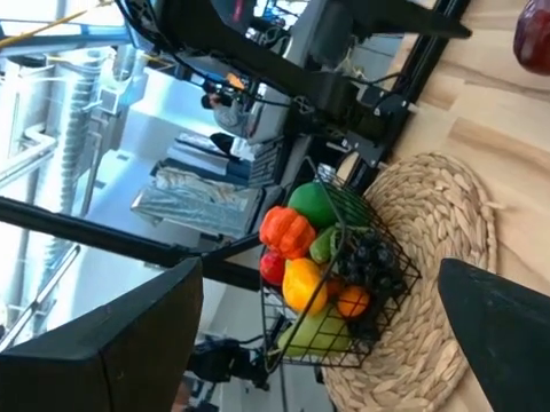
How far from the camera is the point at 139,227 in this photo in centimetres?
526.2

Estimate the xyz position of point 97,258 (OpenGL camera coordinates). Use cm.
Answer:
(-230.1, -68.1, -492.4)

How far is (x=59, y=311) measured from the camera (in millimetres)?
4887

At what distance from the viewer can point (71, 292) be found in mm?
4892

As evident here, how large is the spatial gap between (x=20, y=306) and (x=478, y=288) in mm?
5802

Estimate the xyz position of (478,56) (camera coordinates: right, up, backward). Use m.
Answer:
(0.275, 0.202, -0.488)

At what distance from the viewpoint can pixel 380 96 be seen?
685 millimetres

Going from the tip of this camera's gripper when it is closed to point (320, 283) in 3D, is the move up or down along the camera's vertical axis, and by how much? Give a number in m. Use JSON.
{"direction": "down", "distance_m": 0.063}

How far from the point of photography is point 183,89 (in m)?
5.140

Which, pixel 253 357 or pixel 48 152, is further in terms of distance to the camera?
pixel 48 152

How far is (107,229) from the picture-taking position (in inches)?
26.83

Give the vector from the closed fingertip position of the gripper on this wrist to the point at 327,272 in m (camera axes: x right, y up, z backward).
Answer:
(0.040, -0.051, -0.279)

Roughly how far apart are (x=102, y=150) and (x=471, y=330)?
17.739 feet

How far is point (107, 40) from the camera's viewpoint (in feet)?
12.461

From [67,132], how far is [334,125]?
4.634 meters

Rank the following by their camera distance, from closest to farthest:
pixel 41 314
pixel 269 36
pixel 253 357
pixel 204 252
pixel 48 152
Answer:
pixel 204 252
pixel 253 357
pixel 269 36
pixel 48 152
pixel 41 314

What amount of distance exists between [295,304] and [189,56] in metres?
0.356

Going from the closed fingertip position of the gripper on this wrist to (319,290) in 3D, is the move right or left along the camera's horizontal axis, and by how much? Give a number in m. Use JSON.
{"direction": "right", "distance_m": 0.033}

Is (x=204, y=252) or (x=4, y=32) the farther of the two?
(x=4, y=32)

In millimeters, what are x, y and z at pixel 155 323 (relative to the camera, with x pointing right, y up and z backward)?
(-24, -24, -76)

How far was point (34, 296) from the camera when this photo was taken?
187.58 inches

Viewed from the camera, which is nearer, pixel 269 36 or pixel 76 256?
pixel 269 36

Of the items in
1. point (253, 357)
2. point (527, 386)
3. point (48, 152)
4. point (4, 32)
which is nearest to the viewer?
point (527, 386)

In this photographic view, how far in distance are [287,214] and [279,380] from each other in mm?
2898

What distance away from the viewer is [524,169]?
35.8cm

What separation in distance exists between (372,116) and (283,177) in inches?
17.21

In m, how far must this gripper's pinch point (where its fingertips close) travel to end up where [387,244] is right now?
0.350
